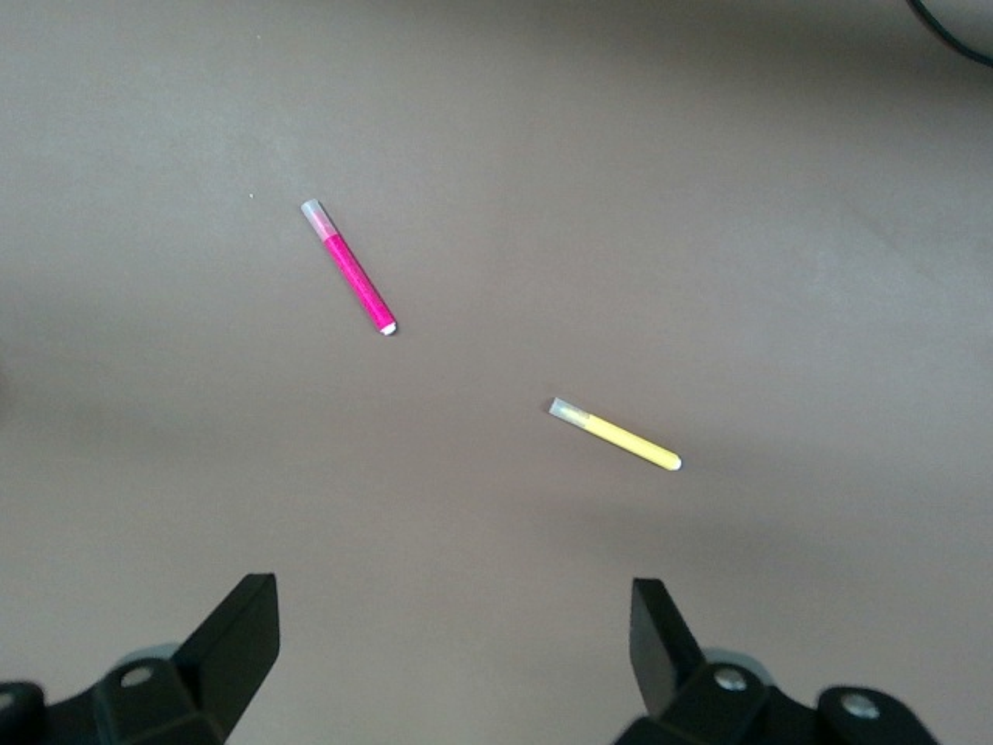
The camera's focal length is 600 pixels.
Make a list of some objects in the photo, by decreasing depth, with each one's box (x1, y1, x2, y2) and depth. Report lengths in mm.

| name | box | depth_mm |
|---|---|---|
| yellow marker | [549, 397, 681, 470] | 556 |
| pink marker | [301, 199, 397, 335] | 525 |

